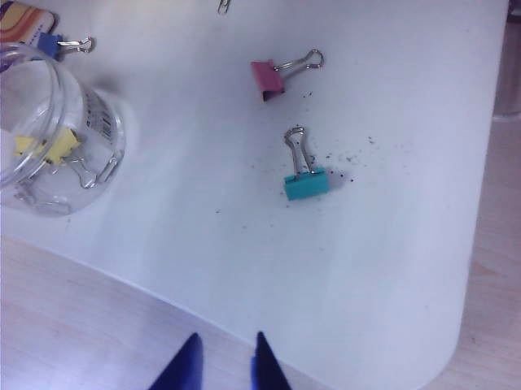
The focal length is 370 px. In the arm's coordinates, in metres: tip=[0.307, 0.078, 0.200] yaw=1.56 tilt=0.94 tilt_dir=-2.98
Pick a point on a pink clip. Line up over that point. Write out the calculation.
Pink clip: at (269, 79)
Where the gripper would land: (300, 338)
Gap right in the picture ~ -0.017 m
Gap up in the picture ~ 0.165 m
Picture right, in the arm's axes = (cos(yaw), sin(yaw)) = (cos(1.56), sin(1.56)) = (0.011, 1.000)
Picture up, in the arm's axes = (-sin(yaw), cos(yaw)) = (-1.000, 0.011)
Move = gap right * picture right + gap up * picture up = -0.017 * (0.011, 1.000) + 0.165 * (-1.000, 0.011) = (-0.165, -0.015) m
Goal = tip + move = (0.307, 0.078) + (-0.165, -0.015) = (0.142, 0.063) m
Length of the move = sqrt((-0.165)**2 + (-0.015)**2) = 0.166 m
Lined up before moving (within 0.02 m)? 0.166 >= 0.02, so no
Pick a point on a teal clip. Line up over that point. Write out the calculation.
Teal clip: at (307, 183)
Where the gripper would land: (300, 338)
Gap right in the picture ~ 0.008 m
Gap up in the picture ~ 0.086 m
Picture right, in the arm's axes = (cos(yaw), sin(yaw)) = (cos(1.56), sin(1.56)) = (0.011, 1.000)
Picture up, in the arm's axes = (-sin(yaw), cos(yaw)) = (-1.000, 0.011)
Move = gap right * picture right + gap up * picture up = 0.008 * (0.011, 1.000) + 0.086 * (-1.000, 0.011) = (-0.086, 0.009) m
Goal = tip + move = (0.307, 0.078) + (-0.086, 0.009) = (0.221, 0.087) m
Length of the move = sqrt((-0.086)**2 + 0.009**2) = 0.086 m
Lined up before moving (within 0.02 m)? 0.086 >= 0.02, so no
